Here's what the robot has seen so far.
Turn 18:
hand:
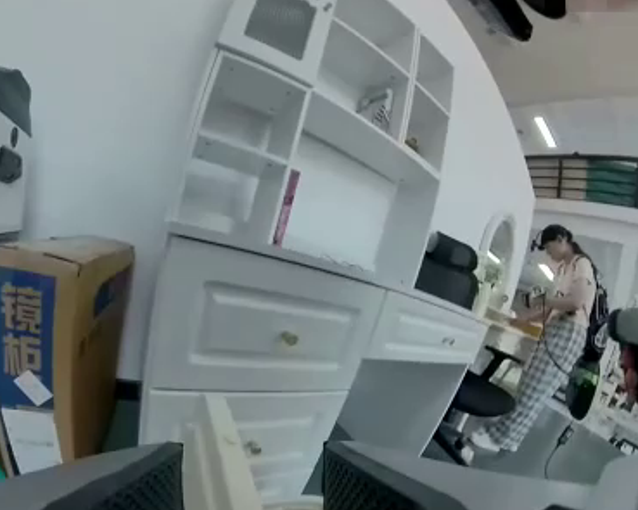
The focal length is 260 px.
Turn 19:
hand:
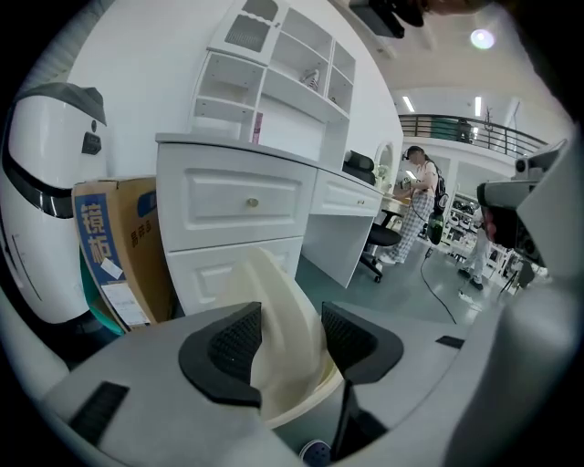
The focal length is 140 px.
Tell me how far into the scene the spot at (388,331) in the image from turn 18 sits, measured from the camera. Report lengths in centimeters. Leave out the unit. 54.2
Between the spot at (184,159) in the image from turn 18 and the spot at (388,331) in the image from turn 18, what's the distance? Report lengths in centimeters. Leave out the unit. 64.8
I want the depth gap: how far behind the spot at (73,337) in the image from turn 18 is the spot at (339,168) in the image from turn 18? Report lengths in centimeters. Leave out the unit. 95.9
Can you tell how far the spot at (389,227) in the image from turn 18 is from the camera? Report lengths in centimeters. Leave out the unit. 138.4
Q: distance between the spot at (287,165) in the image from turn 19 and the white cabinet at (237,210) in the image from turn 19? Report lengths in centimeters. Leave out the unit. 17.1
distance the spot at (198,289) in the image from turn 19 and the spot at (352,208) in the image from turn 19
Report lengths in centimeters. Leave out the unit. 65.9
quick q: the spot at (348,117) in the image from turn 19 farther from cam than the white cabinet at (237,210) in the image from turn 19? yes
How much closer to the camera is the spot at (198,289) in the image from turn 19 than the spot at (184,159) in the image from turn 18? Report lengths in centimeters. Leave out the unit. 30.7
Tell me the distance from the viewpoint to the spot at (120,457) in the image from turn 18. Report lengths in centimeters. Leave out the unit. 5.8
